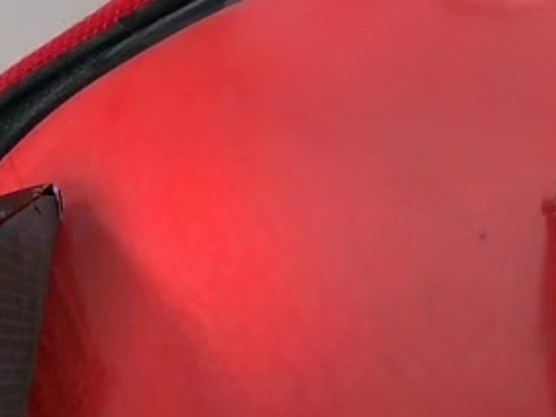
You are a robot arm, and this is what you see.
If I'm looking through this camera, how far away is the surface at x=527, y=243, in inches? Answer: 4.1in
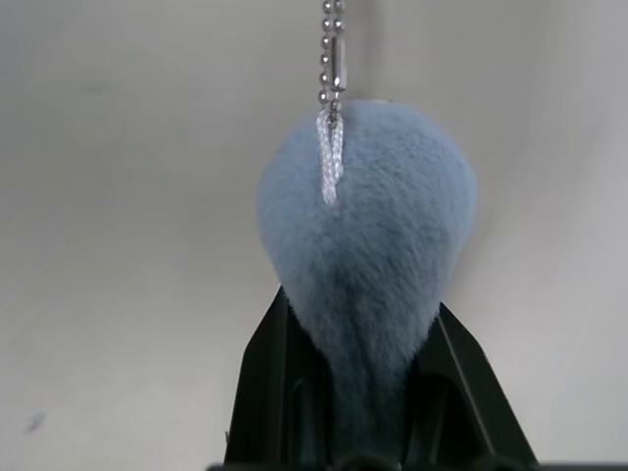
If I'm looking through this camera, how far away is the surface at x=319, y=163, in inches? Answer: 2.6in
